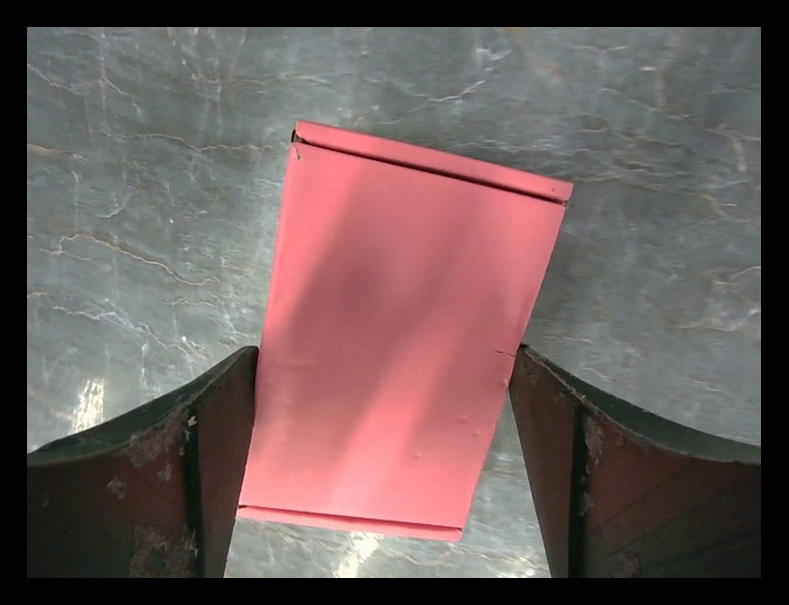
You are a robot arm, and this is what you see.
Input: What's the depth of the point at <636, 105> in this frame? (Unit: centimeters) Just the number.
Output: 14.2
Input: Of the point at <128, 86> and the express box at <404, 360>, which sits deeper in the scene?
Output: point at <128, 86>
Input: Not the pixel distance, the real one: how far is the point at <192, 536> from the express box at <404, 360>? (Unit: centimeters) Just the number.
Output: 7.0
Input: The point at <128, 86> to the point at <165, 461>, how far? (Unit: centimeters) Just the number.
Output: 14.7
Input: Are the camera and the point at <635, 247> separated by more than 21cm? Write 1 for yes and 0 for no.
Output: 0
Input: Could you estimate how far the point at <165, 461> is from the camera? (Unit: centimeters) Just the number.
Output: 8.3
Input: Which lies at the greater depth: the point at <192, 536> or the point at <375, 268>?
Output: point at <375, 268>
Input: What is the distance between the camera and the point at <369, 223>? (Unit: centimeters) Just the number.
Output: 12.4
